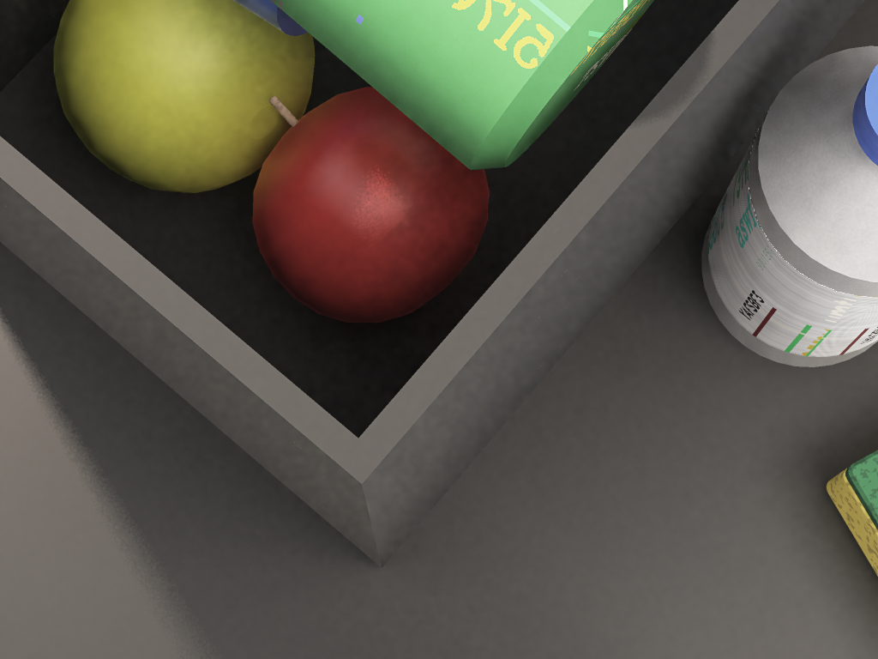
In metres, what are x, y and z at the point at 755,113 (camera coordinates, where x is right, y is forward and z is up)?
(0.096, 0.553, 0.066)

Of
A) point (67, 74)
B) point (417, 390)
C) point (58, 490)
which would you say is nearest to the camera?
point (417, 390)

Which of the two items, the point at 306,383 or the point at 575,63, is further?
the point at 306,383

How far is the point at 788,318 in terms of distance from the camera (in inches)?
20.63

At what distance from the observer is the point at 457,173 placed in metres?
0.51

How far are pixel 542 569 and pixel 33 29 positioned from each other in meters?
0.23

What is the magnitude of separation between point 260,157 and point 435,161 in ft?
0.21

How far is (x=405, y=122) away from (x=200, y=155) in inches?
2.45

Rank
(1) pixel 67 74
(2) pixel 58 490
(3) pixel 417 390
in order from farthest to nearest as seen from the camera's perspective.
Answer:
1. (2) pixel 58 490
2. (1) pixel 67 74
3. (3) pixel 417 390

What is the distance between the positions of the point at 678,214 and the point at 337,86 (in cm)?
11.7

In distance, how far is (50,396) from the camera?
1.858 feet

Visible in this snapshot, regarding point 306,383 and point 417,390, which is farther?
point 306,383

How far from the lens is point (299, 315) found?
57.0 cm

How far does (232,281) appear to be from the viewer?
1.877 ft

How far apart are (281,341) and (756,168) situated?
16.6cm

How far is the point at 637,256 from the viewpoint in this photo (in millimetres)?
553

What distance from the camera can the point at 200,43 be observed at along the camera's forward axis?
20.08 inches

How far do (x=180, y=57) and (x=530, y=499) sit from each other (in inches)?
6.72

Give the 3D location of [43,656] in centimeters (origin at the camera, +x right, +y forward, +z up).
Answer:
(-11.9, 54.8, -9.8)

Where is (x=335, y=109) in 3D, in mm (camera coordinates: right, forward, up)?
(-29, 515, 62)

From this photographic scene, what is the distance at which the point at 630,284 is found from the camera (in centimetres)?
57.6

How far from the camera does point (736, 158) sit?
0.59m
